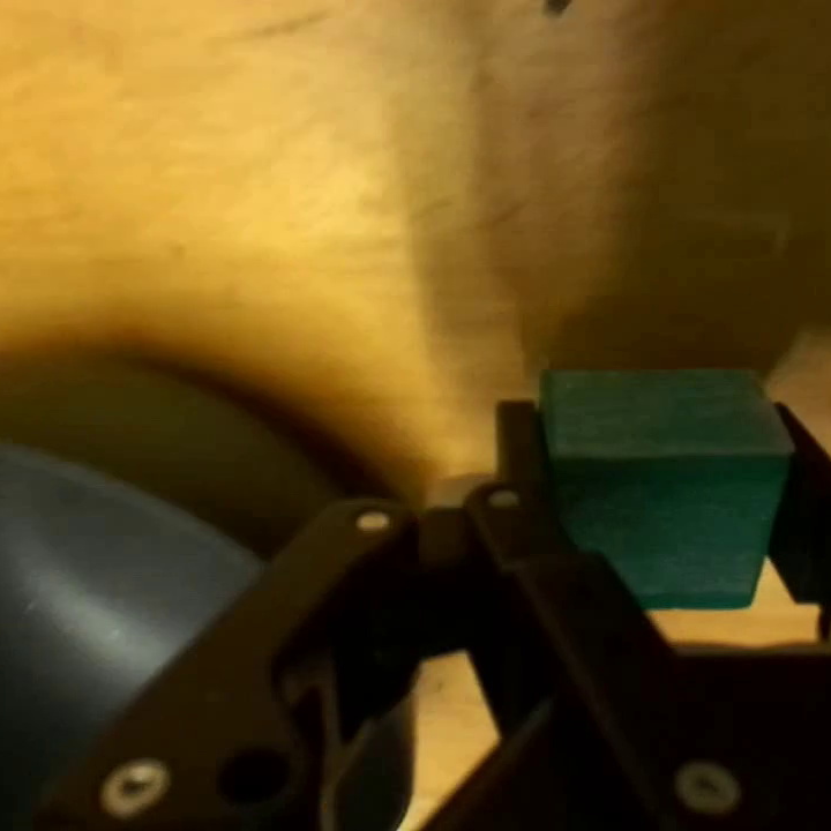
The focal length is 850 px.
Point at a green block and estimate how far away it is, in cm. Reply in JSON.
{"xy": [672, 496], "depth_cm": 14.4}
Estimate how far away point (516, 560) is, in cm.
10.3
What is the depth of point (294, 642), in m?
0.093
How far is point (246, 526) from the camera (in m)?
0.163
